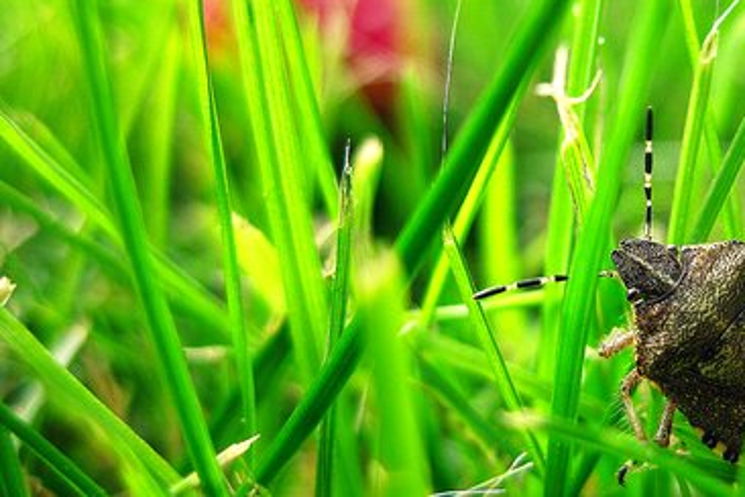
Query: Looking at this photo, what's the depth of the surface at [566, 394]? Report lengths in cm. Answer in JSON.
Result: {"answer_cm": 7.2}
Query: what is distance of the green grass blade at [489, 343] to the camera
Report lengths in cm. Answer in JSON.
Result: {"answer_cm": 7.4}
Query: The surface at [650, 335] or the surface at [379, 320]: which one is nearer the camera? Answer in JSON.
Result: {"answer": "surface at [379, 320]"}
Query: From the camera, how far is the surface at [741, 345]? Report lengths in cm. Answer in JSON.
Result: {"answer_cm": 7.9}
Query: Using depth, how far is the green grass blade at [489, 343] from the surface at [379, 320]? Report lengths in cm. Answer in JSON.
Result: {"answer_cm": 1.9}
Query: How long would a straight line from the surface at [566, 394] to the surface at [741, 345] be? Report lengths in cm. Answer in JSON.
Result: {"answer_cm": 1.1}
